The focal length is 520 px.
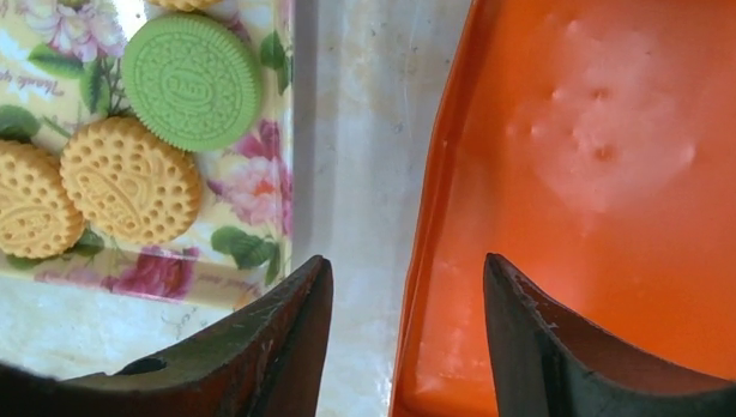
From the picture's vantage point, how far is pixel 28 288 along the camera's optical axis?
24.5 centimetres

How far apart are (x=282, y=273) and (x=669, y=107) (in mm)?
144

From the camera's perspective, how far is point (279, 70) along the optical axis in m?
0.164

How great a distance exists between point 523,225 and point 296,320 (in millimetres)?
107

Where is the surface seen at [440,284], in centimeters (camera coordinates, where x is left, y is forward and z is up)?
(-2.9, 20.2, -3.0)

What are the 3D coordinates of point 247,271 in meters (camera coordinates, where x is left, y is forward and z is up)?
(0.047, 0.213, -0.025)

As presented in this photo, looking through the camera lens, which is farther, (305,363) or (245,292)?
(245,292)

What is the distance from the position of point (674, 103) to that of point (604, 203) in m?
0.040

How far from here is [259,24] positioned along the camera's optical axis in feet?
0.543

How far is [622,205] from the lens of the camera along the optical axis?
6.76 inches

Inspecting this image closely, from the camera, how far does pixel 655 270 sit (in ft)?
0.595

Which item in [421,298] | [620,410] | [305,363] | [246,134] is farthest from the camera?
[421,298]

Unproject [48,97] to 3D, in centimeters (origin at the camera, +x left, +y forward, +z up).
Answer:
(11.0, 19.0, 3.9)

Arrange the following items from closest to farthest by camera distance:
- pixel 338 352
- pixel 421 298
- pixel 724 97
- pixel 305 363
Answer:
pixel 305 363
pixel 724 97
pixel 421 298
pixel 338 352

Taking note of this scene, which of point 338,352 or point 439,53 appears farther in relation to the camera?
point 338,352

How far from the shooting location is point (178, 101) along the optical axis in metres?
0.174

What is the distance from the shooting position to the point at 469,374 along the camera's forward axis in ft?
0.728

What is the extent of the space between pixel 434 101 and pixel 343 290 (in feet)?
0.287

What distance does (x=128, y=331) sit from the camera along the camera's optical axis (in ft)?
0.810

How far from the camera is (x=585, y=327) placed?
9.0 cm

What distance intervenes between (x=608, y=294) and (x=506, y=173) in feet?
0.212

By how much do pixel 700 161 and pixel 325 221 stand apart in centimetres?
13.3

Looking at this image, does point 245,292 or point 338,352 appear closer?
point 245,292
